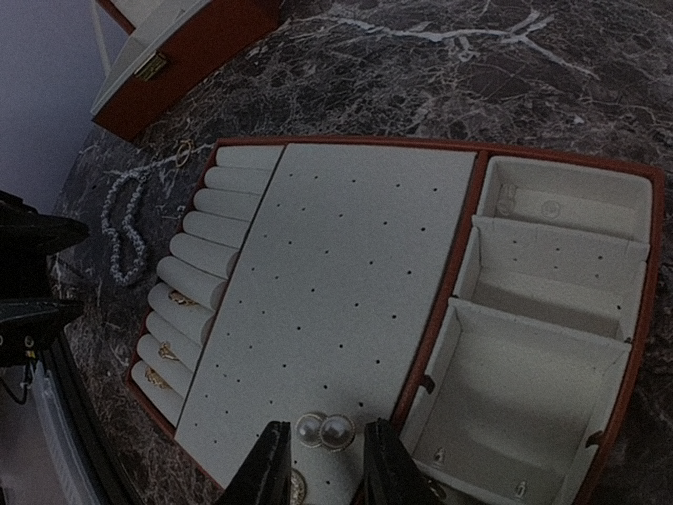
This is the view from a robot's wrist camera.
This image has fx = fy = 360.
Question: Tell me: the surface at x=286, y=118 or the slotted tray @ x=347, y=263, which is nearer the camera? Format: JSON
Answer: {"estimate": "slotted tray @ x=347, y=263"}

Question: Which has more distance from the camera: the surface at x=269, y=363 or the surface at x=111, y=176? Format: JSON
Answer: {"estimate": "surface at x=111, y=176"}

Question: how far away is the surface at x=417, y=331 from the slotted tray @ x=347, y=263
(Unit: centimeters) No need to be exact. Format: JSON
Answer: {"estimate_cm": 4}

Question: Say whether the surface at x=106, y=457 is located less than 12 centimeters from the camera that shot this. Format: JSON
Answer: {"estimate": false}

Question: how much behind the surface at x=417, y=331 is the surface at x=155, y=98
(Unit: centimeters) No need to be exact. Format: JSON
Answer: {"estimate_cm": 22}

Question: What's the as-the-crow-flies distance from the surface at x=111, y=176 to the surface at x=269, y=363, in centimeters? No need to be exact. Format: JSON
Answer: {"estimate_cm": 36}

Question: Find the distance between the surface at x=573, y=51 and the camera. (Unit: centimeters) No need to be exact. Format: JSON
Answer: {"estimate_cm": 12}

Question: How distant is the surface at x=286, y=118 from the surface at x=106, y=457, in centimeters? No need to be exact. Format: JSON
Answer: {"estimate_cm": 28}

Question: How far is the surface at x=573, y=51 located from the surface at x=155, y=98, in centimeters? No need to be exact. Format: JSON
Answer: {"estimate_cm": 35}

